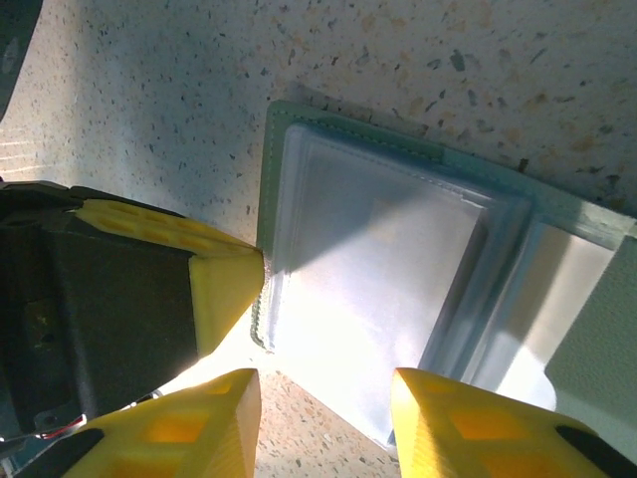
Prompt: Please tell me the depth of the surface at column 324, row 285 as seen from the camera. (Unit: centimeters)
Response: 12.8 centimeters

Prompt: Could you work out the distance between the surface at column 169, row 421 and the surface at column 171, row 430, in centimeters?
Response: 0.2 centimeters

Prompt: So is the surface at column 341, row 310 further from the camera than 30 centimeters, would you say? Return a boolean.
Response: false

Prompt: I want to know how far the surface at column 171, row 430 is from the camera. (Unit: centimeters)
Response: 7.2 centimeters

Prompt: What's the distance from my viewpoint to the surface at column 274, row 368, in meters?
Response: 0.185 meters

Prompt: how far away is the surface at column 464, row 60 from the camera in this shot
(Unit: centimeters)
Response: 9.2 centimeters

